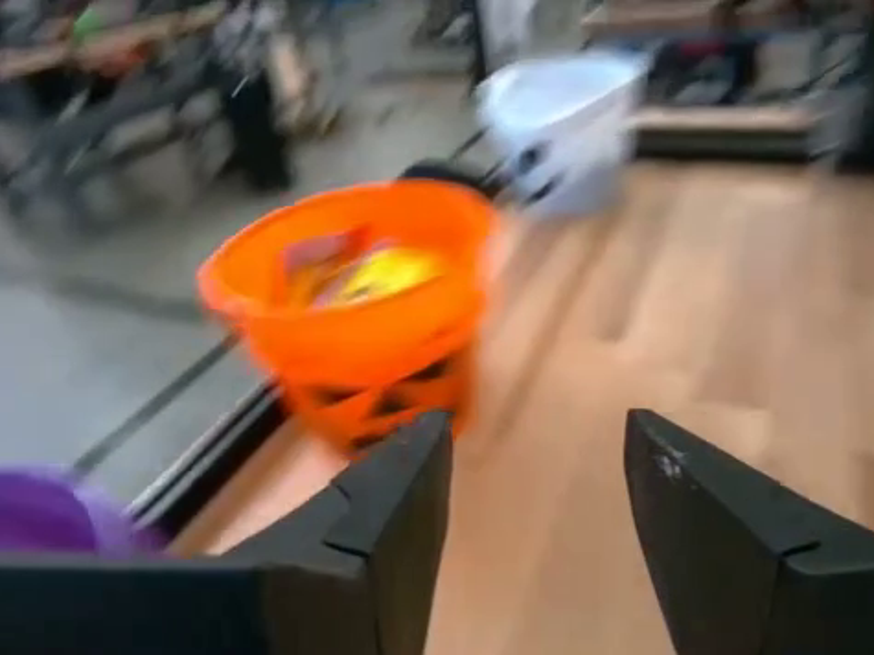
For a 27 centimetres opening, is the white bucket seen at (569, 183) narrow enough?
yes

